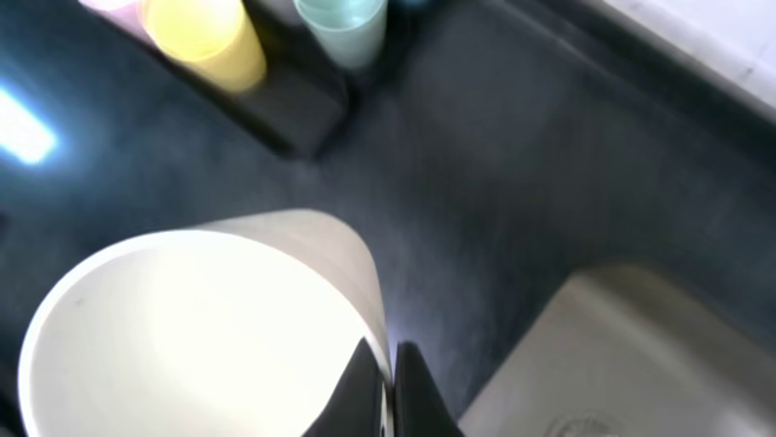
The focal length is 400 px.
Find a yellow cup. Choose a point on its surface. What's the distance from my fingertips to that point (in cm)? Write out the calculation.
Where the fingertips would meet: at (387, 344), depth ≈ 9.9 cm
Yellow cup: at (200, 30), depth ≈ 30.9 cm
Ahead = object depth - fingertip depth = 30.9 - 9.9 = 21.0 cm
Right of the fingertips ≈ -14.6 cm
Down from the fingertips ≈ -18.0 cm
Total distance = √(ahead² + right² + down²) = √(21.0² + (-14.6)² + (-18.0)²) = 31.3 cm
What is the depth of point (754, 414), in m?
0.497
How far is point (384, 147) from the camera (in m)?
0.380
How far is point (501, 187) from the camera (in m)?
0.371
